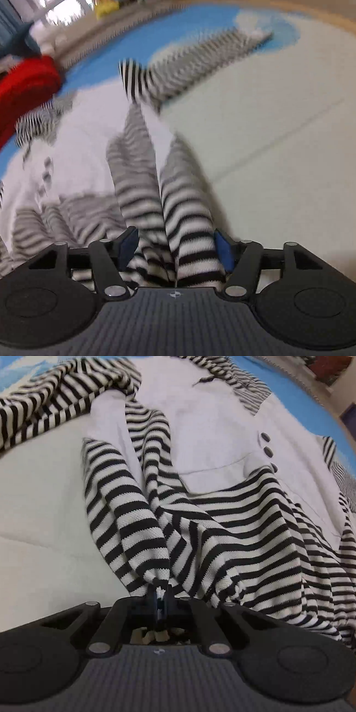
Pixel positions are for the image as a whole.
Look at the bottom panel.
Tell me the distance from the viewpoint to the spot at 308,492. I need it in meters. Round it. Just the number.
0.31
The spot at 145,416 or the pale quilted bed cover at pixel 15,526: which one is farther away from the camera?
spot at 145,416
Could you estimate how far the spot at 25,453 is from the camera, in meters? Round it. Just the number.
0.17
